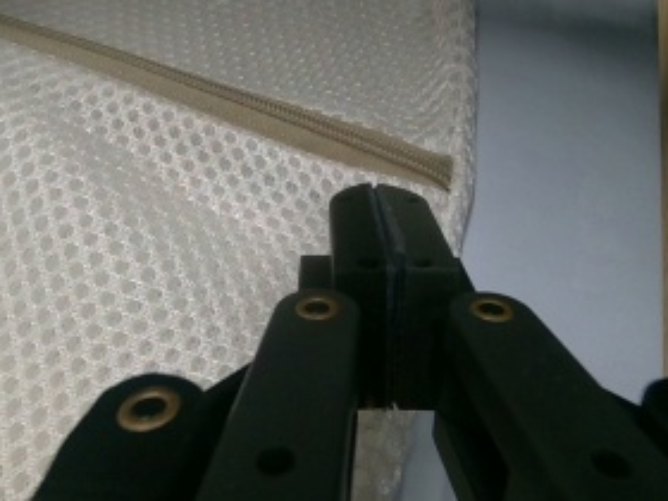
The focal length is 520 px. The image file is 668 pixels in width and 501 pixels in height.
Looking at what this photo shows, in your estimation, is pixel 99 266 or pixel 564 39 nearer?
pixel 99 266

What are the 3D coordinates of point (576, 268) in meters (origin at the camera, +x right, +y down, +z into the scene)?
(0.055, 0.004, 0.116)

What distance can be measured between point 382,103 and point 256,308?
6.4 centimetres

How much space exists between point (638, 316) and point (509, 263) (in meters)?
0.03

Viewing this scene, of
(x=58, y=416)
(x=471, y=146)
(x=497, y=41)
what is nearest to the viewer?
(x=58, y=416)

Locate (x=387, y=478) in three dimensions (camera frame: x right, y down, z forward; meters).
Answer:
(0.009, 0.037, 0.084)

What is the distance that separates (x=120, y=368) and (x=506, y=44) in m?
0.13

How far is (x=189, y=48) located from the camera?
0.14 metres

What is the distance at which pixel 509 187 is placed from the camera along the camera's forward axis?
125 mm

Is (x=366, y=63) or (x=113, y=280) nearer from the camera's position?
(x=113, y=280)

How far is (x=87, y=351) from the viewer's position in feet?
0.31

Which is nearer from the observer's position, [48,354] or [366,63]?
[48,354]

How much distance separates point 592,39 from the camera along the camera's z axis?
153mm

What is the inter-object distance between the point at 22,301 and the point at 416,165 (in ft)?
0.27

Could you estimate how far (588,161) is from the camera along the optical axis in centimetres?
13.1

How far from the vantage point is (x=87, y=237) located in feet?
0.34

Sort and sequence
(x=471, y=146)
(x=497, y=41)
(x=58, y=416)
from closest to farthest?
(x=58, y=416) → (x=471, y=146) → (x=497, y=41)

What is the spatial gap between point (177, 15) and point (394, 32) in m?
0.06

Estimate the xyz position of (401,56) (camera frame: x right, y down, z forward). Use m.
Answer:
(0.018, -0.052, 0.138)

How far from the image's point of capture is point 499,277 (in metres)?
0.11

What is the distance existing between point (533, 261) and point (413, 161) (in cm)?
3.5

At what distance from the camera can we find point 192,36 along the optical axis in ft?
0.46

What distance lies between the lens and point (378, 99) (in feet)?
0.42
